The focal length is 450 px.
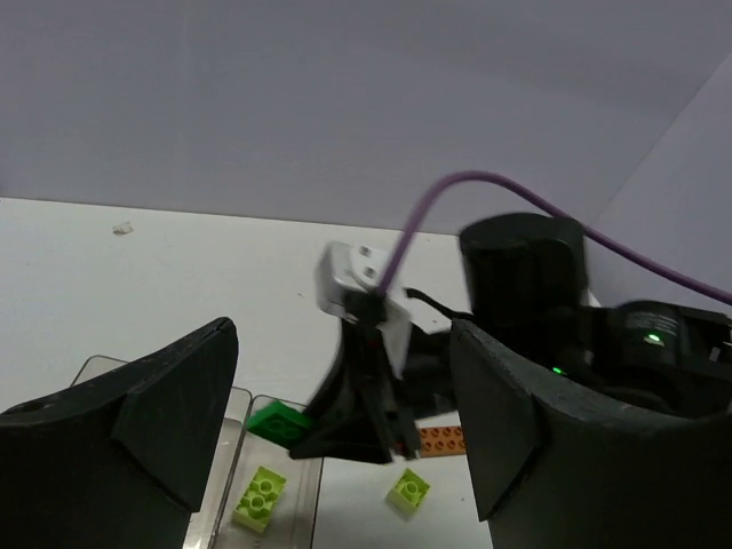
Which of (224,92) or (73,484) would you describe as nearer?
(73,484)

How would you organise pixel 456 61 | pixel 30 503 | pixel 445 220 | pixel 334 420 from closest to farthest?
pixel 30 503 → pixel 334 420 → pixel 456 61 → pixel 445 220

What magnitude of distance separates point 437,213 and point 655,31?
1.389ft

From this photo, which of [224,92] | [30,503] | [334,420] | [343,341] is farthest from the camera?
[224,92]

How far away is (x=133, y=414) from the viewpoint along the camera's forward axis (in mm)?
81

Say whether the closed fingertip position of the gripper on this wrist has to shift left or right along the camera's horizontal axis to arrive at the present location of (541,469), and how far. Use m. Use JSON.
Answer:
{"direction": "right", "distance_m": 0.037}

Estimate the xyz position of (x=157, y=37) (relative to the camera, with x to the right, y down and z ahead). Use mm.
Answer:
(-233, -281, 516)

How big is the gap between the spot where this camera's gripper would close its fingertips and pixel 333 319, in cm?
47.7

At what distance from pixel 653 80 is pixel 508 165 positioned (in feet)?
0.857

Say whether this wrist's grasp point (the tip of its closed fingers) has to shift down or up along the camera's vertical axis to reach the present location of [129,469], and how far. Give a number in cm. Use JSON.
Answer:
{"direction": "down", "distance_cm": 1.8}

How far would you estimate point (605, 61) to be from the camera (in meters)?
0.683

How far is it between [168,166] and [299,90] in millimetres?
214

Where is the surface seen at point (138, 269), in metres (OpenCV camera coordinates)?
(-0.287, -0.013, 0.587)

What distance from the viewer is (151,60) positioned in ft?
1.746

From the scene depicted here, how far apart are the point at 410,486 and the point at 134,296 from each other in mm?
394

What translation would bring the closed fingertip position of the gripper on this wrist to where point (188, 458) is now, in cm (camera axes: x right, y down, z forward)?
(-3.5, 2.6, -4.2)

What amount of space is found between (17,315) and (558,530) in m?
0.583

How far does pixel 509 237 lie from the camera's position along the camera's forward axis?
255 millimetres

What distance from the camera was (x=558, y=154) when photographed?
0.797 metres

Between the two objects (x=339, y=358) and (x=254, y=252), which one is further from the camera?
(x=254, y=252)

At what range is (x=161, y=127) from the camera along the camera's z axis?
594mm

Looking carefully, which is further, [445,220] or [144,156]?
[445,220]

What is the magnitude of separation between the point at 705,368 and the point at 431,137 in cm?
55.5

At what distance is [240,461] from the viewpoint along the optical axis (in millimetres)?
449

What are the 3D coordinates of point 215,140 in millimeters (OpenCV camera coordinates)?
(-198, -193, 623)

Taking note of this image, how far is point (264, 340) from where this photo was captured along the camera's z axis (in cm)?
56.5

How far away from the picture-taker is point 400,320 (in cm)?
25.5
